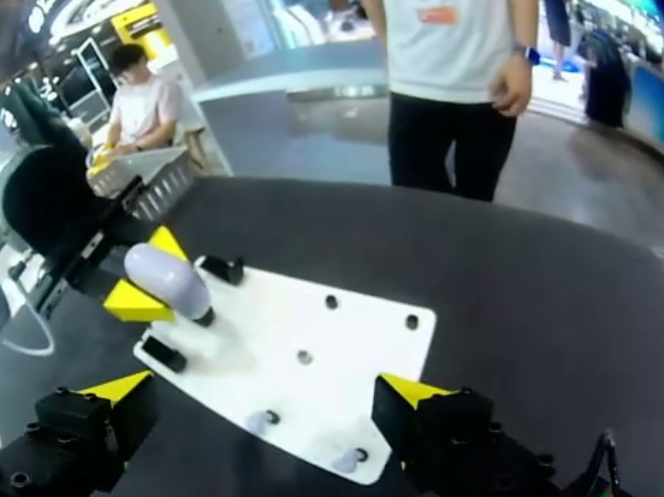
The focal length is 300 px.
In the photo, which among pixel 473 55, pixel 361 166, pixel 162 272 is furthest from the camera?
pixel 361 166

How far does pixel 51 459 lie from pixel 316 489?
209 millimetres

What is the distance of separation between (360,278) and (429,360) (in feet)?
0.37

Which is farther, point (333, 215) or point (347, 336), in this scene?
point (333, 215)

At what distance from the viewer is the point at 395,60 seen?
1.821ft

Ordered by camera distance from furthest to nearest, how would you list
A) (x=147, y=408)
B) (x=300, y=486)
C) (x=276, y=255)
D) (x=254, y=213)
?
(x=254, y=213) > (x=276, y=255) > (x=300, y=486) > (x=147, y=408)

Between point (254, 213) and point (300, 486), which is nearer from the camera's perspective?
point (300, 486)

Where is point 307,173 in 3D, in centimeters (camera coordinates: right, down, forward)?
(-13.7, -45.9, 179.4)

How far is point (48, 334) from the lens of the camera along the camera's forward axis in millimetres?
331

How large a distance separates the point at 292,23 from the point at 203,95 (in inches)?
66.73

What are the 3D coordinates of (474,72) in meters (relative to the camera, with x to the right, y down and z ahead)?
(0.308, -0.358, 0.486)

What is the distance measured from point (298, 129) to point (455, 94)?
5.976 ft

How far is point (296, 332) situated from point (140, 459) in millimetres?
212

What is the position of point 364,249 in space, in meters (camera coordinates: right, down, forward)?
(0.037, 0.001, 0.336)

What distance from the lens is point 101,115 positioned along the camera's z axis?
3845 mm

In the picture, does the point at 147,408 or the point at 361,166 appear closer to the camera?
the point at 147,408

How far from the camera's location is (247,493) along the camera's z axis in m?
0.17

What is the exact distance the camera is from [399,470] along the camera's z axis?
0.18m

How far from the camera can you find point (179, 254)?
0.584 ft

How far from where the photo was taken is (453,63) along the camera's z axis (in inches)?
19.14

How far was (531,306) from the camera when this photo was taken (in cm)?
24.6

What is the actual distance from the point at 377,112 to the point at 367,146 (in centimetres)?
50.6

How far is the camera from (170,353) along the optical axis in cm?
25.3
